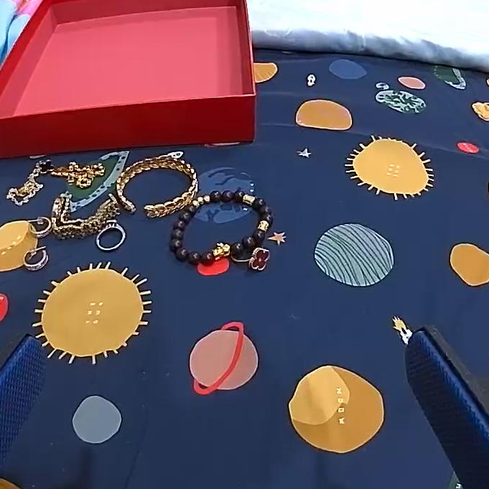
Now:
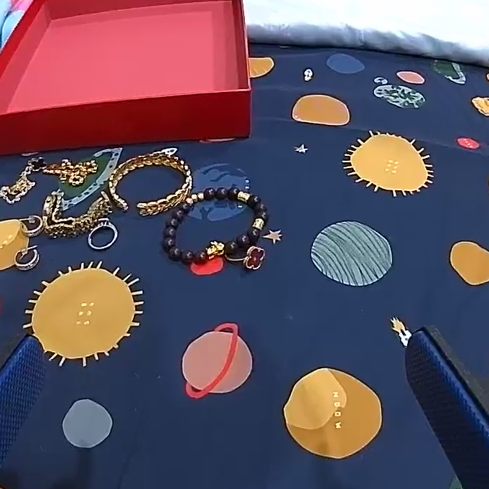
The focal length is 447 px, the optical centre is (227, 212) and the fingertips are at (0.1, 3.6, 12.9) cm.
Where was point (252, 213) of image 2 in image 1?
[257, 215]
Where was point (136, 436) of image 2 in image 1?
[143, 434]
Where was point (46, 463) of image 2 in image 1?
[53, 460]
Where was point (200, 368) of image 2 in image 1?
[207, 365]
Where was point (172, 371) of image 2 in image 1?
[180, 369]
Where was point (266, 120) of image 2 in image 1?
[270, 125]
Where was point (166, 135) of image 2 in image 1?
[172, 139]
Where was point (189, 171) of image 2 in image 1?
[195, 174]
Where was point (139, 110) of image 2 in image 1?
[145, 114]
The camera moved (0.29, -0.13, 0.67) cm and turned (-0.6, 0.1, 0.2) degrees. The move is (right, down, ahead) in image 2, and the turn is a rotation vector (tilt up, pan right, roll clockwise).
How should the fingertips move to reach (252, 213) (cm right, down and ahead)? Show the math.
In image 1: (257, 215)
Lens distortion: small
Corrected for the turn = (257, 215) rotated by (0.6, -0.1, -0.2) degrees = (256, 210)
Disparity in x = 256 - 252 = 4 px, too small to triangulate
Depth by eye ~ 28.9 cm
Right of the camera = (x - centre x) * depth / focal length = (252 - 227) * 28.9 / 447 = 1.6 cm
Down from the camera = (y - centre y) * depth / focal length = (213 - 212) * 28.9 / 447 = 0.1 cm
Offset = (right, down, depth) - fingertips = (1.6, 0.1, 28.9) - (0.1, 3.6, 12.9) = (1.5, -3.5, 16.0) cm
If I closed now, would that point be between the fingertips? no
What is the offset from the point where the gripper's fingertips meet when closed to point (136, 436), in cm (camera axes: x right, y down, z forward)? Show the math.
In image 1: (143, 434)
Lens distortion: too large to triangulate
Depth by eye ~ 18.6 cm
Right of the camera ~ -4.2 cm
Down from the camera ~ 10.5 cm
Offset = (right, down, depth) - fingertips = (-4.2, 10.5, 18.6) - (0.1, 3.6, 12.9) = (-4.3, 6.9, 5.7) cm
If I closed now, would that point be between the fingertips? no
